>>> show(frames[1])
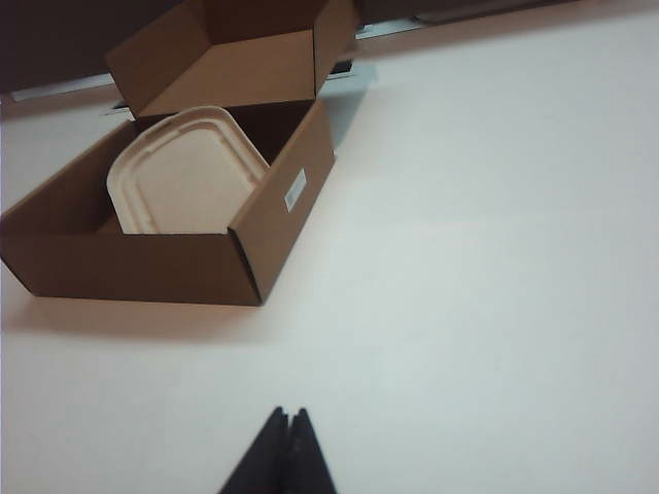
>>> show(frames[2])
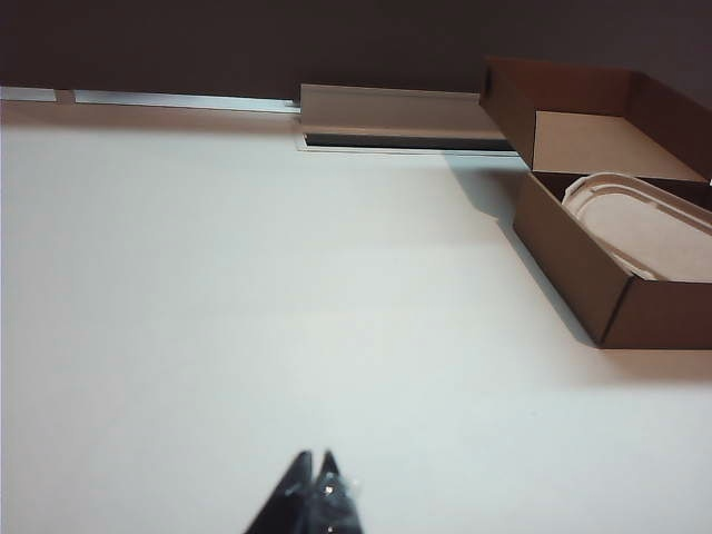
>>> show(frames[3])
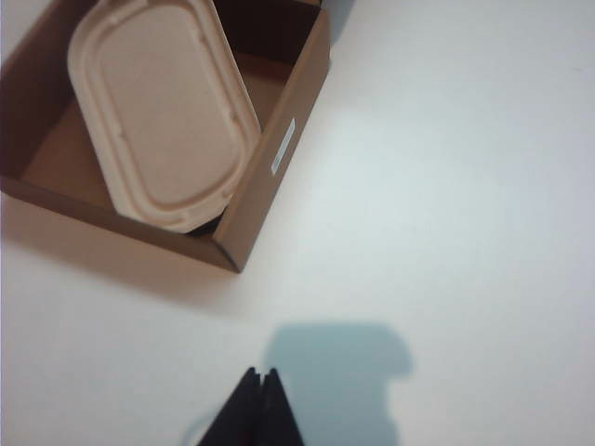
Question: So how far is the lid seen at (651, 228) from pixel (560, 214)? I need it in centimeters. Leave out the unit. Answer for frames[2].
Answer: 10.0

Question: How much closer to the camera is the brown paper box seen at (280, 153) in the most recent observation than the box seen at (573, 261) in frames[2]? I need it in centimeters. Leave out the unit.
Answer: 12.5

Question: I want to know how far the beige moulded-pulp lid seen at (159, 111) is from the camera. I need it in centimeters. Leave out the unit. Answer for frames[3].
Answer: 31.1

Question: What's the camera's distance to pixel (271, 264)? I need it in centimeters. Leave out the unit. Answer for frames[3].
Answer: 29.3

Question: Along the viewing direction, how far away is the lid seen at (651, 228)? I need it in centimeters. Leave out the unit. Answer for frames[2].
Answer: 46.7

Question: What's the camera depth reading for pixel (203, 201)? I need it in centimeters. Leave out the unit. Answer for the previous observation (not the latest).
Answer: 52.0

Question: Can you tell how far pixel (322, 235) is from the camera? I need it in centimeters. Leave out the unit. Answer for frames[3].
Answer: 29.7

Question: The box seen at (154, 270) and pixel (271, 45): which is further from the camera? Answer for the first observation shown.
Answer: pixel (271, 45)

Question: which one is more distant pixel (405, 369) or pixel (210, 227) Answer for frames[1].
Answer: pixel (210, 227)

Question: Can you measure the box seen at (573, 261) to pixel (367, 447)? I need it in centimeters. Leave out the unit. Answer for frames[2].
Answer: 23.7

